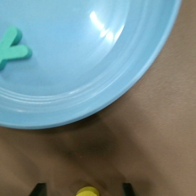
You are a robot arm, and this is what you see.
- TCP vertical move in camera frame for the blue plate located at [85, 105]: Up.
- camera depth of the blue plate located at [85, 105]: 12.8 cm.
